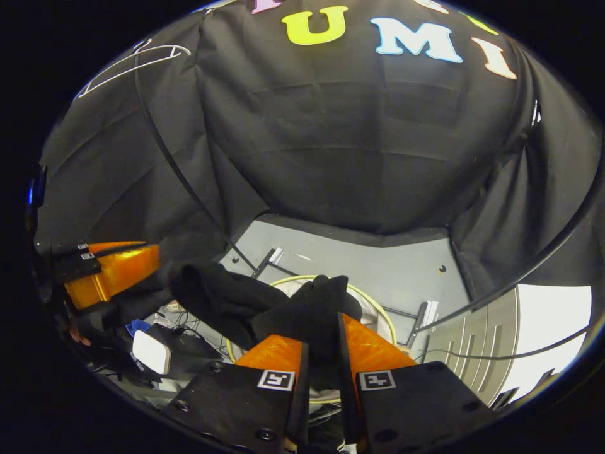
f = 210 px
Need depth of the spot at pixel <390, 88> from the camera. Reply in plain English.

The camera sees the spot at pixel <390, 88> at a depth of 0.47 m.

whats closer to the camera the spot at pixel <359, 183> or the spot at pixel <252, 181>
Reply in plain English.

Comparing how far the spot at pixel <359, 183> and the spot at pixel <252, 181> are from the camera, the nearer is the spot at pixel <359, 183>.

Report the depth value at the spot at pixel <338, 183>. Reply in plain English.

The range from the camera to the spot at pixel <338, 183> is 0.82 m.

